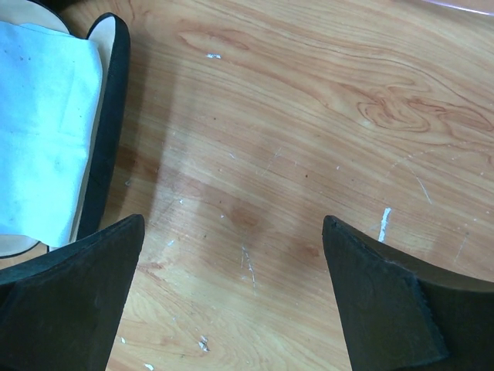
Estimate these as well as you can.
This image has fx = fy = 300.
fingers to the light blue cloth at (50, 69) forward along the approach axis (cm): 10
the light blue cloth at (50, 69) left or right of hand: left
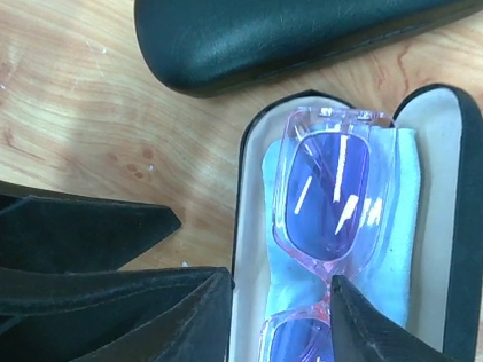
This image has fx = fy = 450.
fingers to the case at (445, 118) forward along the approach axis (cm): 4
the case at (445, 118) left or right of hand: right
